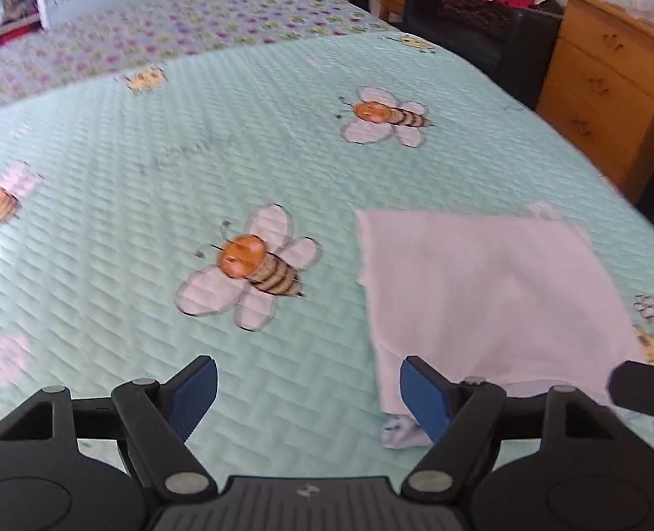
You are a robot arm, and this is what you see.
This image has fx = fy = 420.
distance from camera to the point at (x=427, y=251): 36.8 cm
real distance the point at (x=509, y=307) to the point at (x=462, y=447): 28.9 cm
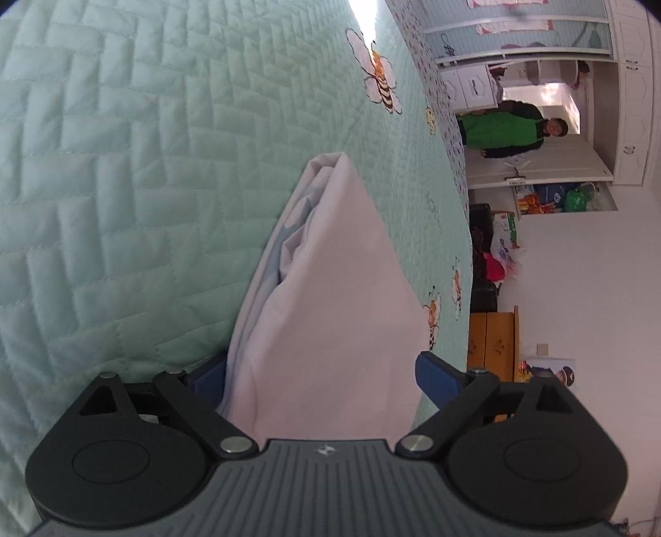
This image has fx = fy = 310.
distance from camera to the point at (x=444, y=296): 56.2 cm
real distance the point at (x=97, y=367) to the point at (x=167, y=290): 3.8 cm
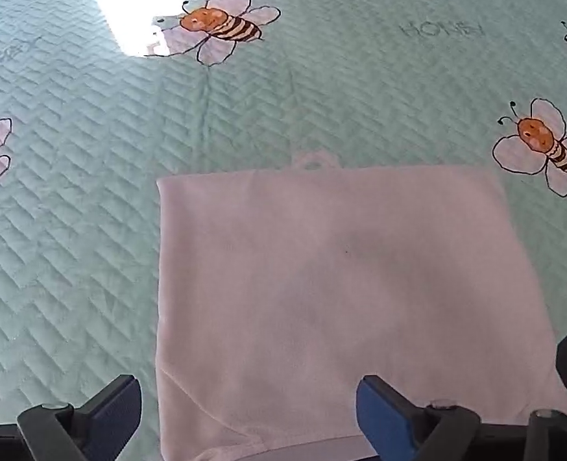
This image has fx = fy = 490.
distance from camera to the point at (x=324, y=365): 25.8 cm
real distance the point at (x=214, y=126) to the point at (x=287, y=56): 13.1 cm
